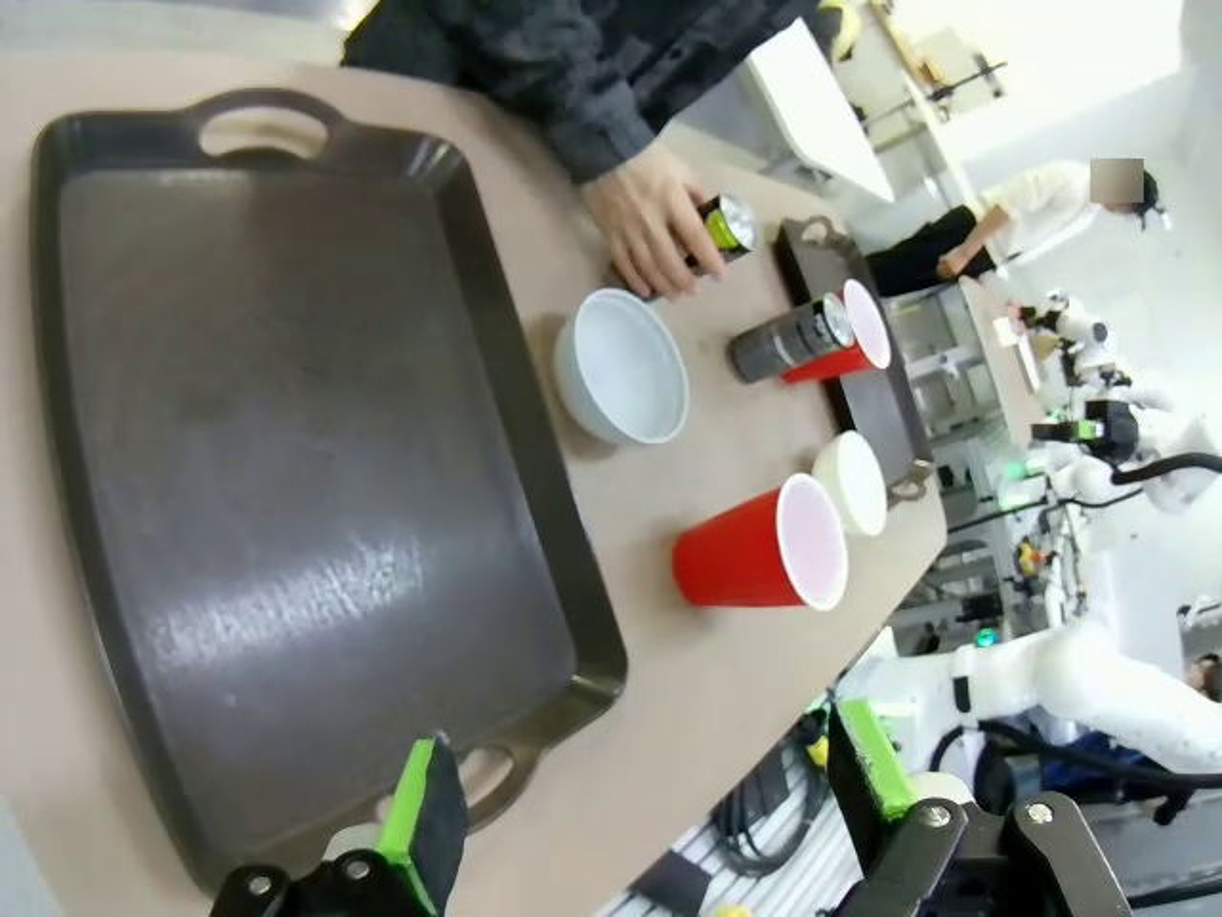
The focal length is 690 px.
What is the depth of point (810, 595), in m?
0.47
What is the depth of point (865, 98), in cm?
363.7
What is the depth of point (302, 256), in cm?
36.0
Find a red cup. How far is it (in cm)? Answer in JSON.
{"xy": [774, 553], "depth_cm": 45.9}
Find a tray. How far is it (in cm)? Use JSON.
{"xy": [337, 558], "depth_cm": 34.1}
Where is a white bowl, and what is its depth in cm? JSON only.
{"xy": [621, 377], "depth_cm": 51.1}
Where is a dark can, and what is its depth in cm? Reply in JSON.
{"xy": [816, 329], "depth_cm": 60.2}
